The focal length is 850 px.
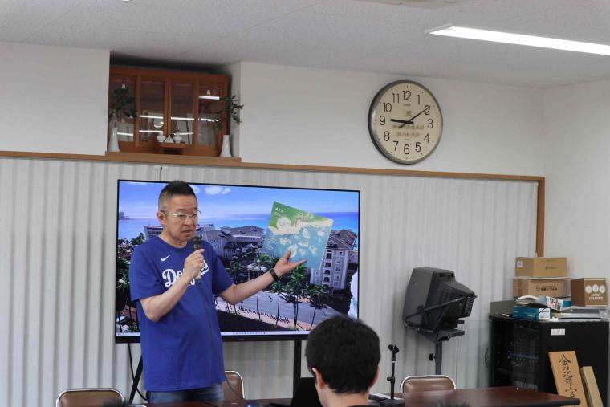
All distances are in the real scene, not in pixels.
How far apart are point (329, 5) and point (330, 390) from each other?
2652 millimetres

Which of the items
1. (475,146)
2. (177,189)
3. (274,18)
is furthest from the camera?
(475,146)

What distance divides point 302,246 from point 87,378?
5.71 ft

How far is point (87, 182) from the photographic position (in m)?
5.86

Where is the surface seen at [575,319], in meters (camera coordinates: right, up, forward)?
(2.08, -0.89, 6.52)

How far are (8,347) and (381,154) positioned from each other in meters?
3.10

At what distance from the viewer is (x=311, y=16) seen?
4.85 meters

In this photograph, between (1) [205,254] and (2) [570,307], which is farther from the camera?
(2) [570,307]

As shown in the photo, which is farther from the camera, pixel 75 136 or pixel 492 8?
pixel 75 136

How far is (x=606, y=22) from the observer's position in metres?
4.82

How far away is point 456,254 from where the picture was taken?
7.01 metres

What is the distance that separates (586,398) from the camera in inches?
252

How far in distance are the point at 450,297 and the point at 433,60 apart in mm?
1755

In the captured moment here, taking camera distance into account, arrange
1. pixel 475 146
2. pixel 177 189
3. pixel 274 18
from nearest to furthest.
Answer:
pixel 177 189
pixel 274 18
pixel 475 146

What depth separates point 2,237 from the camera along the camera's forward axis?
223 inches

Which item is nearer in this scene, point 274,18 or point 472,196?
point 274,18

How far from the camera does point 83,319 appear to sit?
19.1 feet

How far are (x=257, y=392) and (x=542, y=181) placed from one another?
10.1ft

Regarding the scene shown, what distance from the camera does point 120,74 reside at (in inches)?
241

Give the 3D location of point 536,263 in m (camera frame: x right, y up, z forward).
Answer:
(1.89, -0.49, 6.92)

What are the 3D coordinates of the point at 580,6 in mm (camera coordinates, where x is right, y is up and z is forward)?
(1453, 1040, 4473)

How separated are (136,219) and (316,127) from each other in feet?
5.41

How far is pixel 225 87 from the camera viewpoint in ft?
20.9
